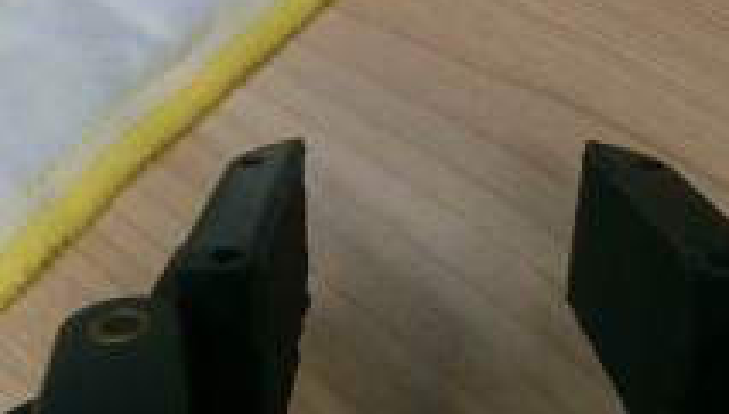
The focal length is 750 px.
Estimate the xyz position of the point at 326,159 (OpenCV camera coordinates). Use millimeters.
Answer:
(-6, -8, 129)

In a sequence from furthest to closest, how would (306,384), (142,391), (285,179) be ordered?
(306,384)
(285,179)
(142,391)

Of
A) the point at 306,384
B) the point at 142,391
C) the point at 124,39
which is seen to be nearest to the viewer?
the point at 142,391

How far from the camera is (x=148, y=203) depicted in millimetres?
126

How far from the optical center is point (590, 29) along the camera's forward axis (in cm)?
14.0

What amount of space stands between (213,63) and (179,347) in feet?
0.270

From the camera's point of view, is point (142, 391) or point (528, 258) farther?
point (528, 258)

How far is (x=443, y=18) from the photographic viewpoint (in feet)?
0.465

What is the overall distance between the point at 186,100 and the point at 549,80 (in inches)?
2.59

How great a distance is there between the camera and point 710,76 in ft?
0.441

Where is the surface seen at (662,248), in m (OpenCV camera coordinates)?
(0.030, 0.004, 0.074)

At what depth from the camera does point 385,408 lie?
0.111 meters

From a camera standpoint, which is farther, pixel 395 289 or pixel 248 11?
pixel 248 11

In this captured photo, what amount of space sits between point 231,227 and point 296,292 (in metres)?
0.017

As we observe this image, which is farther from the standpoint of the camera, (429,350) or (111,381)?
(429,350)

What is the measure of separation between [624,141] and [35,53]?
109 millimetres

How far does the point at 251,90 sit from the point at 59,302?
0.160ft

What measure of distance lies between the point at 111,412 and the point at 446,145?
0.277ft

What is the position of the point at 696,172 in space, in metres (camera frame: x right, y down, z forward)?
(0.057, -0.006, 0.126)

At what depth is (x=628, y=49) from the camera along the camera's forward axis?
0.138m

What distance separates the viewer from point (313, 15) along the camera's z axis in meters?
0.143

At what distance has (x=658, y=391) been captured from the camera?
3.00 inches

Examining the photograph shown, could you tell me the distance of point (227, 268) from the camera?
0.227ft
